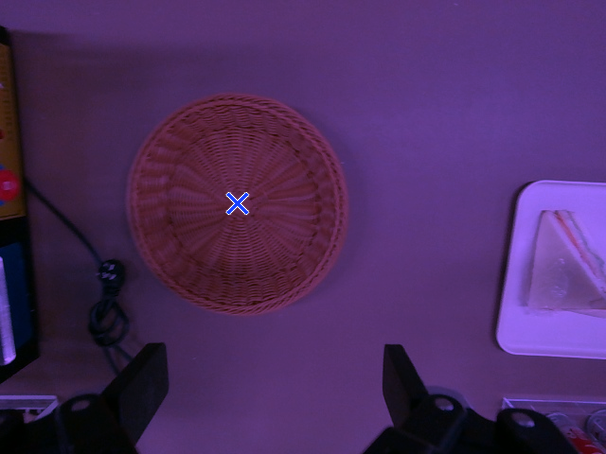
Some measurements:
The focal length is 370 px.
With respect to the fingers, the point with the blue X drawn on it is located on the left.
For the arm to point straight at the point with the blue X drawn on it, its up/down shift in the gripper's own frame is three centimetres up.
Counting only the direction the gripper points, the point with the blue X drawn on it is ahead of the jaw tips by thirty-seven centimetres.
